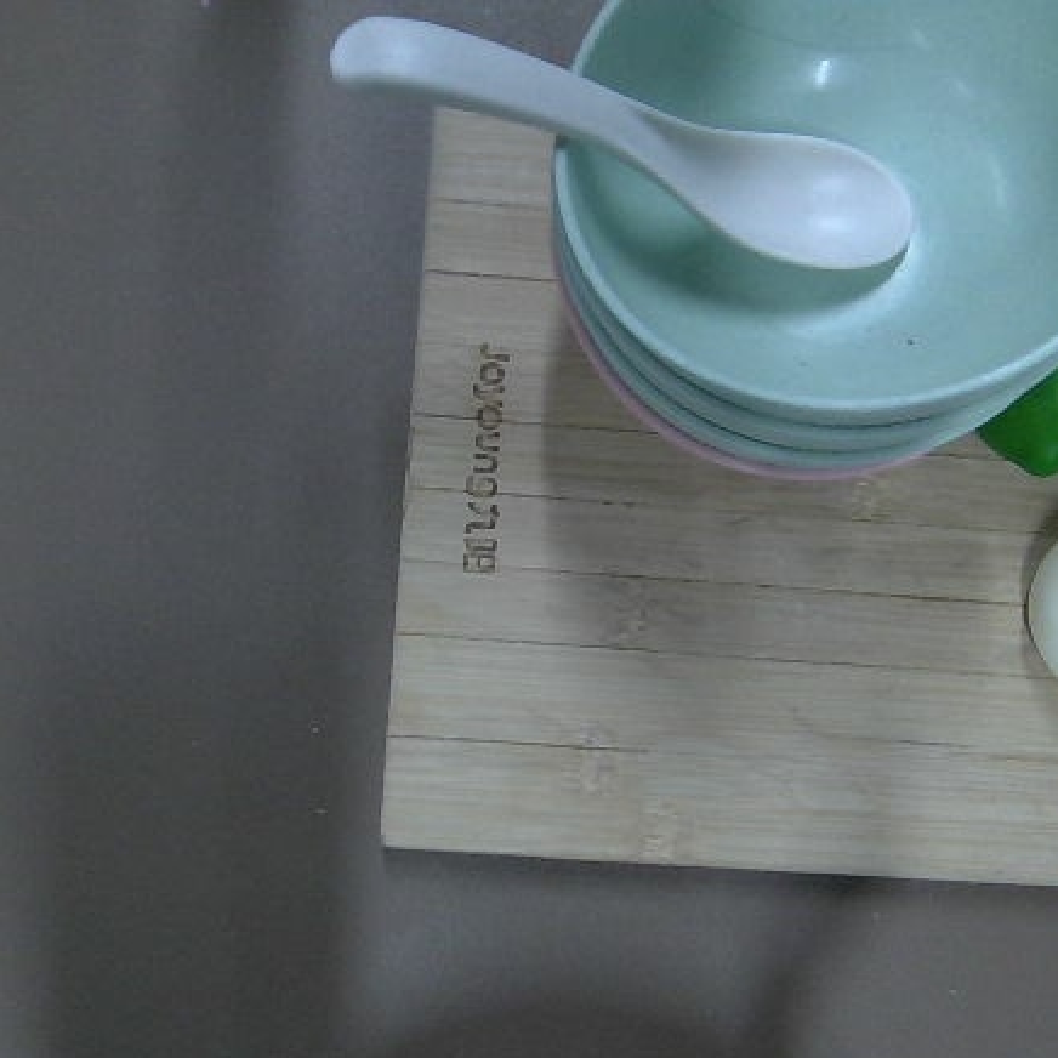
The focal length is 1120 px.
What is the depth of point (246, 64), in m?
0.365
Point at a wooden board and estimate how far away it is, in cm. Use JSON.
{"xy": [704, 666], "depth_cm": 34.5}
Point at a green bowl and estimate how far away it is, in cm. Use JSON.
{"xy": [1030, 120], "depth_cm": 27.6}
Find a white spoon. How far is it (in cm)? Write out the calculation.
Pixel: (801, 200)
Endpoints: (331, 60), (911, 231)
Size in the image = sqrt((911 - 331)^2 + (231 - 60)^2) = 605 px
True size: about 15.0 cm
Depth = focal length * true size / size in the image = 1120 * 15.0 / 605 = 27.8 cm
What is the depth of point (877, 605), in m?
0.350
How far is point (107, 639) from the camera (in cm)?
34.8
